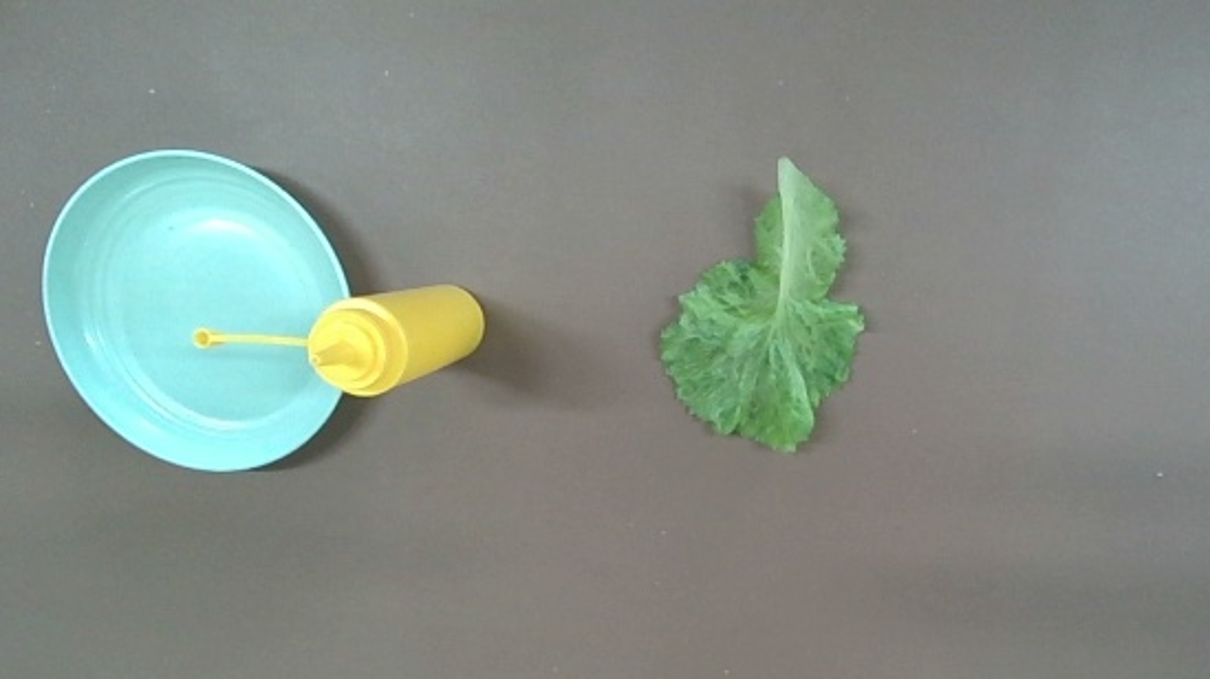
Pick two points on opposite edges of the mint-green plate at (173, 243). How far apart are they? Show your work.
Real size ≈ 19.6 cm
Edge pixels: (180, 463), (206, 155)
Size in pixels = √((206 − 180)² + (463 − 155)²) = 309 px
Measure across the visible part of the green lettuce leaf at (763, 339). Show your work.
Real size ≈ 14.0 cm
Edge pixels: (705, 420), (839, 237)
Size in pixels = √((839 − 705)² + (420 − 237)²) = 227 px
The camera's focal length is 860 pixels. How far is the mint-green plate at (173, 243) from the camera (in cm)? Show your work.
Depth = focal length × real size ÷ size in pixels = 860 × 19.6 ÷ 309 = 54.6 cm
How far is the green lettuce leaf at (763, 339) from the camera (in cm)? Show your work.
Depth = focal length × real size ÷ size in pixels = 860 × 14.0 ÷ 227 = 53.0 cm
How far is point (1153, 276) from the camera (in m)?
0.52
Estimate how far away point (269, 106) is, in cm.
52.0
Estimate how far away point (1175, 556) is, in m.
0.56
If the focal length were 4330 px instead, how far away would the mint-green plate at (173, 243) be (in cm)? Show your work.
Depth = focal length × real size ÷ size in pixels = 4330 × 19.6 ÷ 309 = 274.7 cm
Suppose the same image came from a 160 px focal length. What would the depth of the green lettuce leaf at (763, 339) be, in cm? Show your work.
Depth = focal length × real size ÷ size in pixels = 160 × 14.0 ÷ 227 = 9.9 cm
